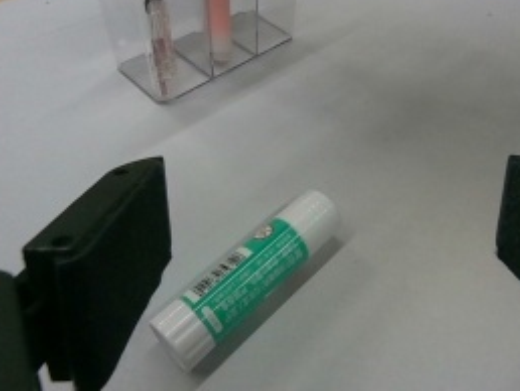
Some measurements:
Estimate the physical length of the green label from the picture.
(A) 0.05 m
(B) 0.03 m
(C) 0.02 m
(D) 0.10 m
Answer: (A)
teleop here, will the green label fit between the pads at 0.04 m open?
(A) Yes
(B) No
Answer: (A)
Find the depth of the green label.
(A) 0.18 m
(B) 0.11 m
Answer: (A)
